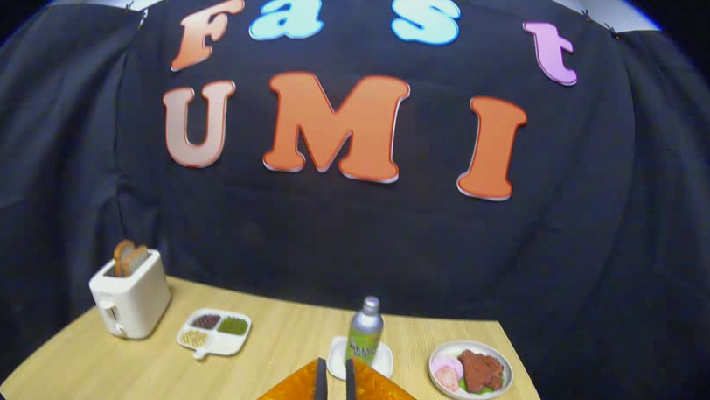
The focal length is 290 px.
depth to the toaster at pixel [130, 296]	0.411 m.
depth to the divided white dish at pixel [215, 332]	0.511 m.
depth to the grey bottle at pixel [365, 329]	0.428 m.
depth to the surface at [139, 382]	0.307 m.
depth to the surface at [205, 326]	0.521 m.
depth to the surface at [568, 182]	0.619 m.
